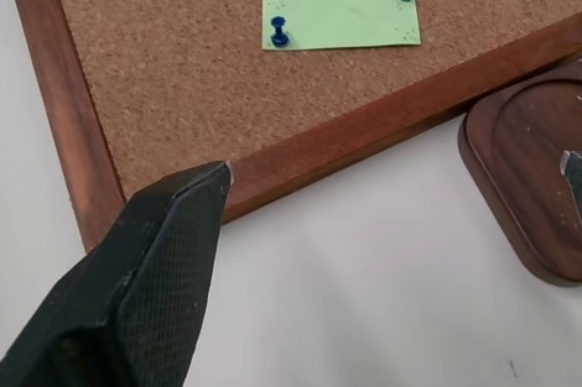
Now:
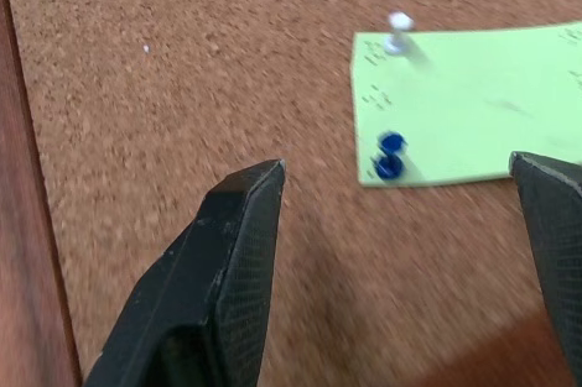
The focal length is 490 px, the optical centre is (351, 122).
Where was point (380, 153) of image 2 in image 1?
[275, 33]
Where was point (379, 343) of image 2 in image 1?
[267, 125]
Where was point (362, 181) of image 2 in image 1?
[264, 47]
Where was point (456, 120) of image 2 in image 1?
[323, 16]
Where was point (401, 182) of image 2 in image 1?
[287, 48]
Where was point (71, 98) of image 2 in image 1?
[88, 1]
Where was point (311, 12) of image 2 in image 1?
out of view
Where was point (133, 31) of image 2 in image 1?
out of view
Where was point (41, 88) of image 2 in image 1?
out of view
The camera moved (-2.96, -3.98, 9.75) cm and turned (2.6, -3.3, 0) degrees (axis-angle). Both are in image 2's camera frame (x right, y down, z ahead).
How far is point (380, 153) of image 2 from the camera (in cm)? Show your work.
Match in image 1: (275, 33)
Lens distortion: small
With the camera's turn undone = (275, 33) rotated by (-2.6, 3.3, 0) degrees = (304, 56)
Parallax in y = 56 − 153 = -97 px
Pixels from centre = 56 − 122 = -66 px
Depth = (focal length × move down − pixels from centre × move ahead) ÷ parallax = (490 × (-3.98) − (-66) × 9.75) ÷ (-97) = (-1950.2 − (-643.5)) ÷ (-97) = -1306.7 ÷ (-97) = 13.5 cm
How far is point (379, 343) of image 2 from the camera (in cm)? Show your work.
Match in image 1: (267, 125)
Lens distortion: small
With the camera's turn undone = (267, 125) rotated by (-2.6, 3.3, 0) degrees = (296, 147)
Parallax in y = 147 − 343 = -196 px
Pixels from centre = 147 − 122 = 25 px
Depth = (focal length × move down − pixels from centre × move ahead) ÷ parallax = (490 × (-3.98) − 25 × 9.75) ÷ (-196) = (-1950.2 − 243.75) ÷ (-196) = -2193.95 ÷ (-196) = 11.2 cm
